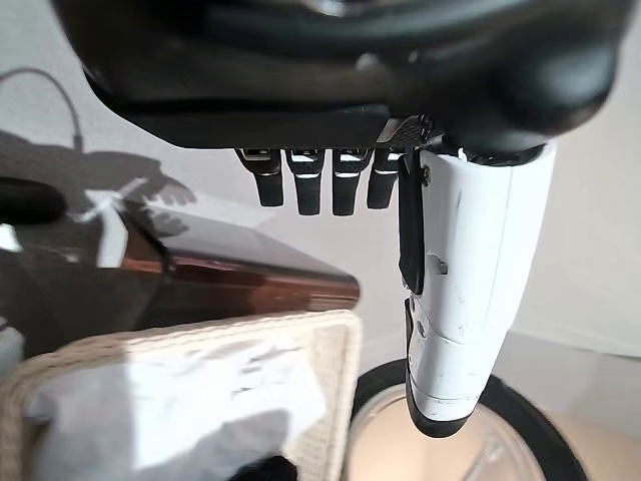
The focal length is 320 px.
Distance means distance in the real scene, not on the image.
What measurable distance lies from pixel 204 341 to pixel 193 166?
42.1 cm

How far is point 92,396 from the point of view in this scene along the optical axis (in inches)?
8.46

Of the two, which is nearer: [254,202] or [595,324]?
[254,202]

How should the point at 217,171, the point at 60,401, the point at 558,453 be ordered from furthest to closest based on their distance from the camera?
the point at 217,171 > the point at 558,453 > the point at 60,401

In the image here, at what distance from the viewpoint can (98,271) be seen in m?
0.53

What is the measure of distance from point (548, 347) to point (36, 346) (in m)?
1.53

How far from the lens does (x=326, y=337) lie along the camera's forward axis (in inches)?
13.76

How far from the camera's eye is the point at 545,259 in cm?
141.7

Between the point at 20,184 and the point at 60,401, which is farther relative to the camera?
the point at 20,184

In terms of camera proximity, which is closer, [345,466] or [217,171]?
[345,466]

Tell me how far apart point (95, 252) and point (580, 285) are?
1.66 meters

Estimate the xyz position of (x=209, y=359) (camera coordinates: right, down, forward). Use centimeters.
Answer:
(-9.5, 10.1, 26.4)

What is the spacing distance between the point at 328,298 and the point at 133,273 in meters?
0.37

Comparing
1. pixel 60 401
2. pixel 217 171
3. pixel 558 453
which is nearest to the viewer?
pixel 60 401

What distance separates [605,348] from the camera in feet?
4.18

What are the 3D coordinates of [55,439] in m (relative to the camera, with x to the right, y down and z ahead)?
(-0.171, 0.130, 0.204)

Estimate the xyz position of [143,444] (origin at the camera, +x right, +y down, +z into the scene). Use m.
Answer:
(-0.133, 0.153, 0.236)

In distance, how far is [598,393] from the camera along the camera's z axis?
89.9 centimetres

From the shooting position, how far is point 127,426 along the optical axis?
0.750ft

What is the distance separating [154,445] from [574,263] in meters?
1.61

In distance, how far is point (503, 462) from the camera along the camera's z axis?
413mm

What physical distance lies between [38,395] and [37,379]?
0.033ft

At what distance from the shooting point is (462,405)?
9.0cm
